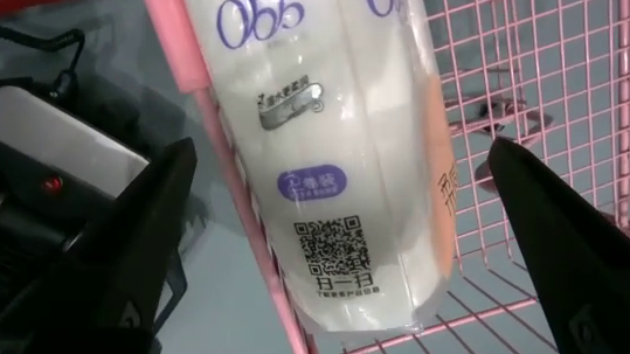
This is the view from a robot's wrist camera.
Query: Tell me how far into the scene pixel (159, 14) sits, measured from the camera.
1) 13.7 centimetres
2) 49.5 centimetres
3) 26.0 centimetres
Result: 1) 13.7 centimetres
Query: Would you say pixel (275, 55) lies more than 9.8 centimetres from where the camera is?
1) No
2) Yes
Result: 2) Yes
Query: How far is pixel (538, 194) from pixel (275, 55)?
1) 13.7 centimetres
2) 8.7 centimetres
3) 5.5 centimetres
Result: 2) 8.7 centimetres
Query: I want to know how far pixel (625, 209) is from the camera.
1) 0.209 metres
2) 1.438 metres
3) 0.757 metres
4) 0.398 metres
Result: 4) 0.398 metres
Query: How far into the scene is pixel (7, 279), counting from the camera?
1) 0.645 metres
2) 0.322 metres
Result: 1) 0.645 metres
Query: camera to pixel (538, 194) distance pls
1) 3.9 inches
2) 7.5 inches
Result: 1) 3.9 inches
